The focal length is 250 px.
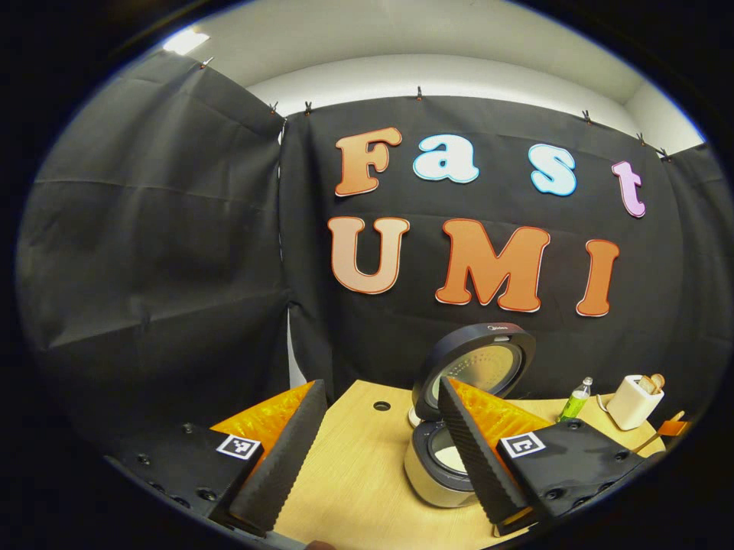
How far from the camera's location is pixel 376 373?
955 millimetres

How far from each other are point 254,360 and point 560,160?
1486 millimetres

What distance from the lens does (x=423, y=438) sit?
36.4 centimetres

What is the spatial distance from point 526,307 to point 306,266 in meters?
0.887

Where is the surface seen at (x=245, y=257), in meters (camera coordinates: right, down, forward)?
(-0.455, -0.074, 0.835)

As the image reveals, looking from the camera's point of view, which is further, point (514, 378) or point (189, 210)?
point (189, 210)

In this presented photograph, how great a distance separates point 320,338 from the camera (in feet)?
3.630

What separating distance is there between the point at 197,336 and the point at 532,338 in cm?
86.0

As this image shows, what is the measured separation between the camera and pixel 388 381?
93.5 cm

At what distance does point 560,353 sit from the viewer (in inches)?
25.28

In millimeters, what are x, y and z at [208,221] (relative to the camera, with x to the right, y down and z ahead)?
(-516, -199, 654)

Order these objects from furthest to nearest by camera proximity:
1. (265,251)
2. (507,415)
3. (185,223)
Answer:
(265,251) > (185,223) > (507,415)

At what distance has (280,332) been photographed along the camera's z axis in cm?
102.8

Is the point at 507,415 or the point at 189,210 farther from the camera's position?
the point at 189,210

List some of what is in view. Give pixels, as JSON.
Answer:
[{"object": "rice cooker", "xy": [440, 467]}, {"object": "wooden table", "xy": [354, 466]}]

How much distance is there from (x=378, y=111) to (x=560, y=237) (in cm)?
92.1

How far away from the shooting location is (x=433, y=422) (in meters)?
0.412

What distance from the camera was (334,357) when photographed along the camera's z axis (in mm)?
1109
